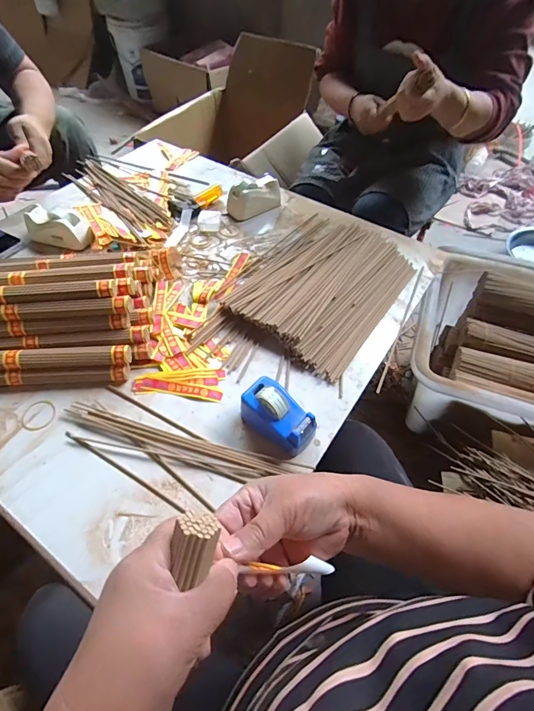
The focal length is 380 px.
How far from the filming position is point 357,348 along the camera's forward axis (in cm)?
60.1

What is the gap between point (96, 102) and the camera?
2.044 m

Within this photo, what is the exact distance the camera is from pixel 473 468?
684mm

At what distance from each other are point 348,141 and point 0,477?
1.048 metres

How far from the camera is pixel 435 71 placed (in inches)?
23.80

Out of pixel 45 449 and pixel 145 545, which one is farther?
pixel 45 449

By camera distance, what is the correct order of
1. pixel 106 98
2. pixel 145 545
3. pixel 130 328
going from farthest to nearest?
pixel 106 98 → pixel 130 328 → pixel 145 545

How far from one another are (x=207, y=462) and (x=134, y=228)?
19.72 inches

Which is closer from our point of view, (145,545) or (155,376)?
(145,545)

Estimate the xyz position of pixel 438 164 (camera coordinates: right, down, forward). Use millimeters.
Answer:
(422, -471, 936)

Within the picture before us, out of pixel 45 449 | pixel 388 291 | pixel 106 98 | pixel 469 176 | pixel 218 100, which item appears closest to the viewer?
pixel 45 449

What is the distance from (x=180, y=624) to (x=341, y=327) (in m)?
0.485

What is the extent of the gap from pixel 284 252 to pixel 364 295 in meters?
0.183

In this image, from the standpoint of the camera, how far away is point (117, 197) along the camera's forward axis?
0.822 meters

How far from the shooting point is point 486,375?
80.9 centimetres

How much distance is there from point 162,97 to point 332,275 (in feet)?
5.890

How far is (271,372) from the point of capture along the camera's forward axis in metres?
0.572

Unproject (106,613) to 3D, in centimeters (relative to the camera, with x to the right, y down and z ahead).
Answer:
(-7.9, 12.7, 18.7)

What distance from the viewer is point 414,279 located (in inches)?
27.22

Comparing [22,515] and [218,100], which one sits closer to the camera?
[22,515]

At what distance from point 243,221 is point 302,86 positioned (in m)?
0.635

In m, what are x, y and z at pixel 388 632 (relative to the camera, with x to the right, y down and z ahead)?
(0.076, 0.173, 0.237)

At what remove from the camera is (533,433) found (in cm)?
71.3
